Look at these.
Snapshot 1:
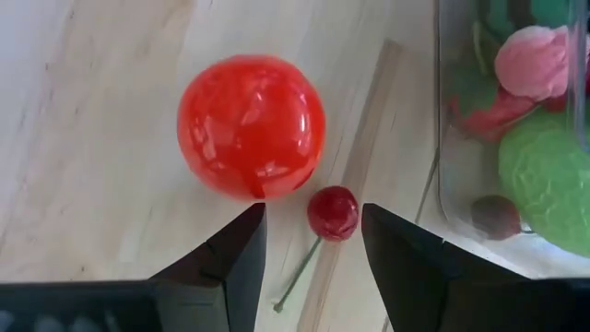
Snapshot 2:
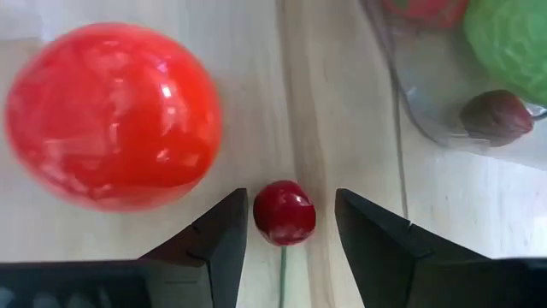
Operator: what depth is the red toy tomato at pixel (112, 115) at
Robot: Approx. 6.3 centimeters
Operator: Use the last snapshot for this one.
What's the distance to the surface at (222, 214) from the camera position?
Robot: Approx. 8.1 centimeters
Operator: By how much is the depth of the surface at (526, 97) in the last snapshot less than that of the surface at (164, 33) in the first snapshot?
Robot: 3.7 centimeters
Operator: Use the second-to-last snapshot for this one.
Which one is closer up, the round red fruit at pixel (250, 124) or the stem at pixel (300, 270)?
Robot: The round red fruit
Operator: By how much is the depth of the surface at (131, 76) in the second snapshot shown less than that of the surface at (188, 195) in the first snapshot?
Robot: 6.9 centimeters
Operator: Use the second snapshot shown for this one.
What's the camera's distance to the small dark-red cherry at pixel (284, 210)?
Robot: Approx. 9.9 centimeters
